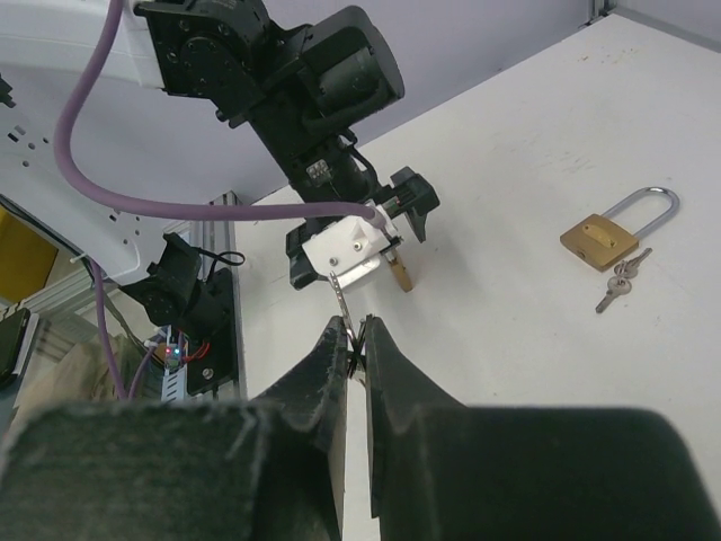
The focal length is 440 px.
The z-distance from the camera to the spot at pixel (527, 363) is 40 cm.
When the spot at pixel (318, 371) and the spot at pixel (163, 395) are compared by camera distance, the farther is the spot at pixel (163, 395).
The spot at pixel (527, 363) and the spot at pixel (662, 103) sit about 39 cm from each other.
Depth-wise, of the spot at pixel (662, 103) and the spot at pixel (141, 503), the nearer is the spot at pixel (141, 503).
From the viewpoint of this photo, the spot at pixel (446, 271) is 51 cm away.
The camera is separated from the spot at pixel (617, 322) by 39 cm.
